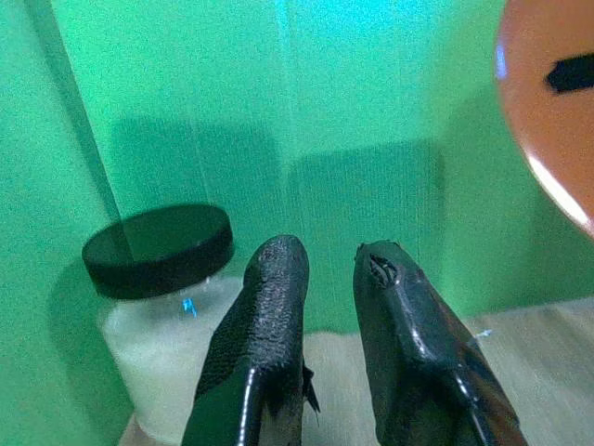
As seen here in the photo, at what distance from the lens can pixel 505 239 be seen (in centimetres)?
34.3

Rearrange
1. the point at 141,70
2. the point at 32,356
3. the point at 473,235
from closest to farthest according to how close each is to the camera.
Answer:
the point at 32,356 < the point at 141,70 < the point at 473,235

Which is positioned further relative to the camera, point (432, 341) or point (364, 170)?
point (364, 170)

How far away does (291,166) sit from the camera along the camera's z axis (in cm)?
30.9

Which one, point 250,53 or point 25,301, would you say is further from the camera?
point 250,53

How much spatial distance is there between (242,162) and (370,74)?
0.392 feet

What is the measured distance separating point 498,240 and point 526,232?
0.084 feet

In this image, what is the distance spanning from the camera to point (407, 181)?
12.51 inches

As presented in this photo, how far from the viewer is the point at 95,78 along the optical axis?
278 millimetres

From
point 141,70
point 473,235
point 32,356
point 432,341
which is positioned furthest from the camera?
point 473,235

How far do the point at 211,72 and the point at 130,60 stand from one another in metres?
0.06

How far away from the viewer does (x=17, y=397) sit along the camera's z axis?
0.23 metres

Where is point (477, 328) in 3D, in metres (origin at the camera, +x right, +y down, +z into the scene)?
(0.169, 0.100, 0.356)

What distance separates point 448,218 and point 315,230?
0.389 ft

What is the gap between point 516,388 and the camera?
290 millimetres

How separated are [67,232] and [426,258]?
29.7cm

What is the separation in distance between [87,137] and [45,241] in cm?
8.7

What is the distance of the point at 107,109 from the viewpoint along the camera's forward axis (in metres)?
0.29

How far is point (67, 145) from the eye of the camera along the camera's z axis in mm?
286

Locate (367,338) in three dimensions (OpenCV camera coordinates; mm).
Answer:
(14, 25, 80)

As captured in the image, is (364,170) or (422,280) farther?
(364,170)

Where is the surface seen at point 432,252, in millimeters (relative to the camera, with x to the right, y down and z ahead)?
(123, 27, 345)

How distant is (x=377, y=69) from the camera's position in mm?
281
